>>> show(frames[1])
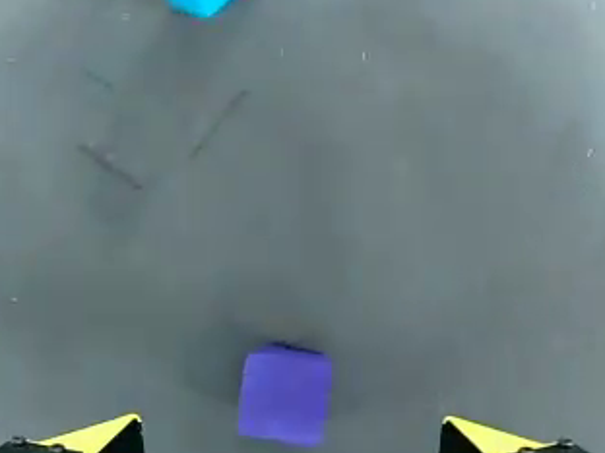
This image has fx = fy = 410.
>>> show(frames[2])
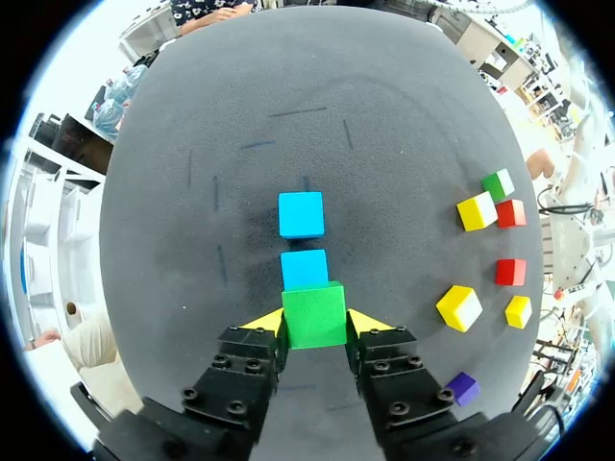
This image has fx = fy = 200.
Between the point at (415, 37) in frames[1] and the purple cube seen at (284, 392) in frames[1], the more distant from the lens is the point at (415, 37) in frames[1].
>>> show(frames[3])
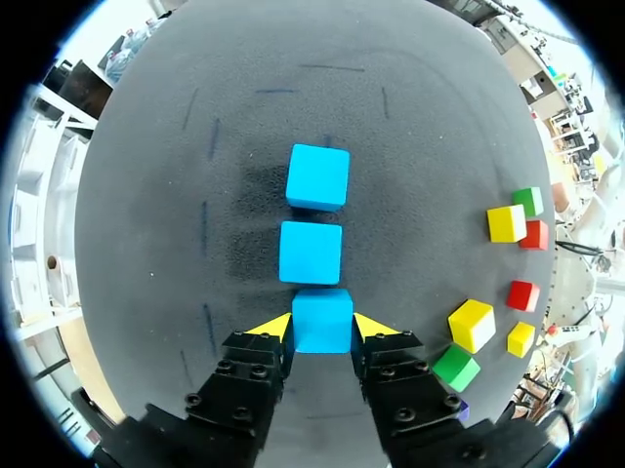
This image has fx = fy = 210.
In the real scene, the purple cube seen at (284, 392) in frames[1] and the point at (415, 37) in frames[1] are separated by 17.9 cm, point to point.
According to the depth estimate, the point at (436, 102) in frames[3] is 14.2 cm from the camera.
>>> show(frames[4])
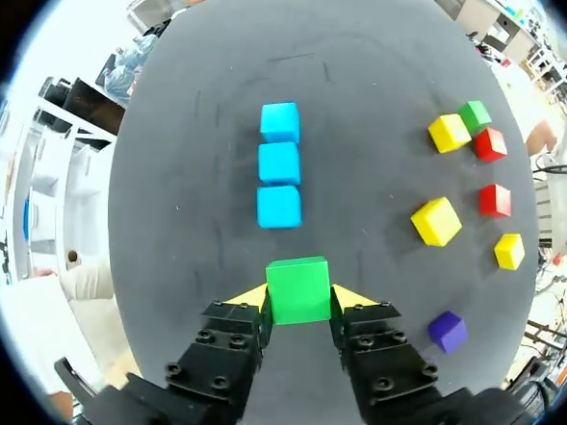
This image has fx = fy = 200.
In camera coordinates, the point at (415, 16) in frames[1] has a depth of 19.4 cm.
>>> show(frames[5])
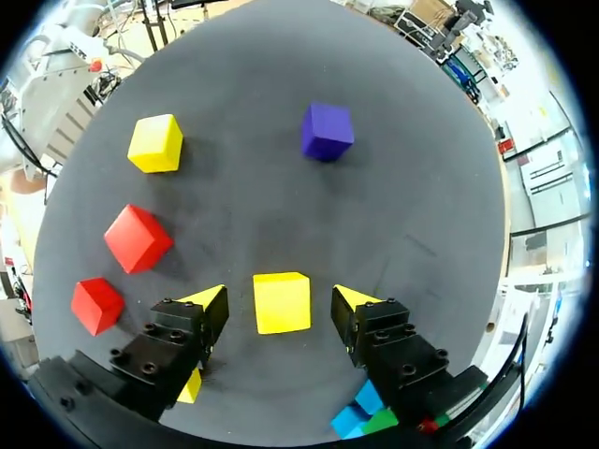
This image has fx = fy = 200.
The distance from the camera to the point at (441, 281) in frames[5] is 15.0 cm.
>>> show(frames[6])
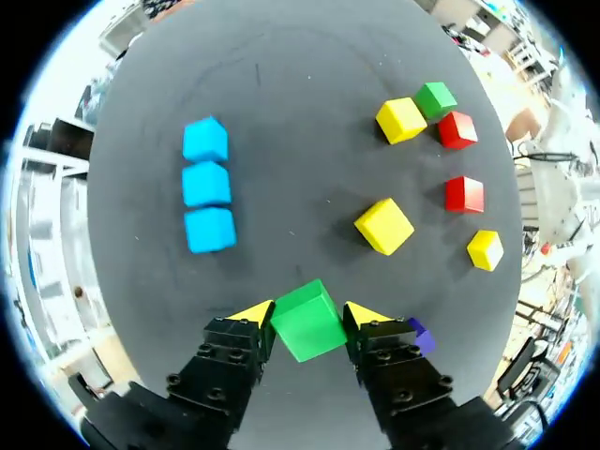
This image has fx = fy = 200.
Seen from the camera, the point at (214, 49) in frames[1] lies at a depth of 19.7 cm.
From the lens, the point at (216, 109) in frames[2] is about 18.0 cm away.
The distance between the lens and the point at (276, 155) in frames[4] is 15.8 cm.
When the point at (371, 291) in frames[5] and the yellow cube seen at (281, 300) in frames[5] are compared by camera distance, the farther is the point at (371, 291) in frames[5].
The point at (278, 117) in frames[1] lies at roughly 18.5 cm from the camera.
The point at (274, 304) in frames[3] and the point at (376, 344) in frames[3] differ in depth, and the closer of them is the point at (376, 344) in frames[3].
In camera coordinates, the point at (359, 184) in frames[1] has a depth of 17.5 cm.
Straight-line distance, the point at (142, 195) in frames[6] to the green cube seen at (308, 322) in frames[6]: 22.5 cm.
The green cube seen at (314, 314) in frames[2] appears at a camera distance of 9.2 cm.
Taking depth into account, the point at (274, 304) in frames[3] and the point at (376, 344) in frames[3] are 7.5 cm apart.
